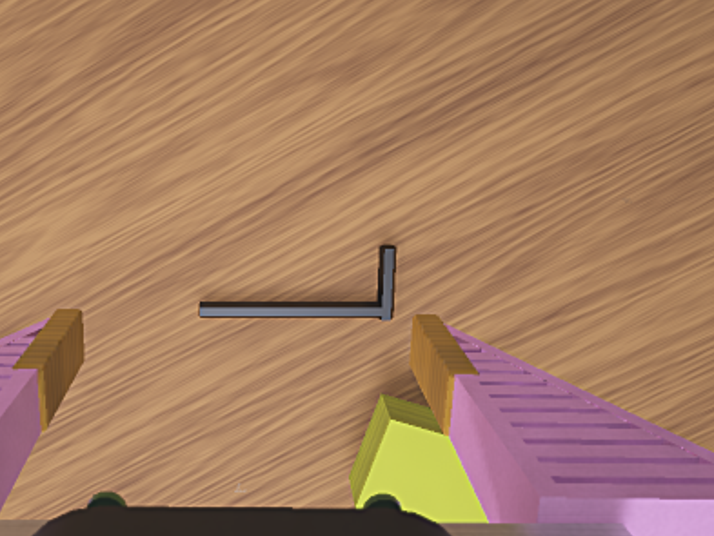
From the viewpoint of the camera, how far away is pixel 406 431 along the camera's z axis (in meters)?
0.262

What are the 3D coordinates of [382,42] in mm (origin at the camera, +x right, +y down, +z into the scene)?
(8, -77, 243)

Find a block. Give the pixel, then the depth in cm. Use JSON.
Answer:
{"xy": [413, 466], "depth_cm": 26.6}

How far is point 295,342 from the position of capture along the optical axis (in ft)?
0.882

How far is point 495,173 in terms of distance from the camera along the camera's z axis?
10.27 inches

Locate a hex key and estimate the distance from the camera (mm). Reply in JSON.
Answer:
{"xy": [318, 307], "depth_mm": 260}

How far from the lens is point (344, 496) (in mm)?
290

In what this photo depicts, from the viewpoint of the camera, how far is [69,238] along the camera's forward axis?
24.6 centimetres

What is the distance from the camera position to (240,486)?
0.928ft

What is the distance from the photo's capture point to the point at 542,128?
258 mm

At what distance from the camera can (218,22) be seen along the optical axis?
23.3cm
